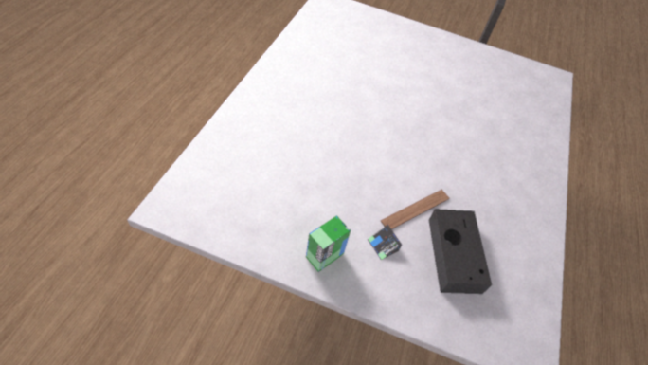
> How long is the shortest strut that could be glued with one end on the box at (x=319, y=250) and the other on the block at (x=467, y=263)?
22.3 cm
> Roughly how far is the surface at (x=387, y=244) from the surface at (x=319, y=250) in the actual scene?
19.8 cm
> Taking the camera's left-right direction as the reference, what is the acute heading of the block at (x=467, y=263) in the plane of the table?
90°
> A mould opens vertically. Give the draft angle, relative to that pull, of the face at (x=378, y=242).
57°
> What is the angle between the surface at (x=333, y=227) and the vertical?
90°
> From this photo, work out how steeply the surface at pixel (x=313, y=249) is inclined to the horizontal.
90°
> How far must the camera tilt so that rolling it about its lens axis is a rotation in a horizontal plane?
37°
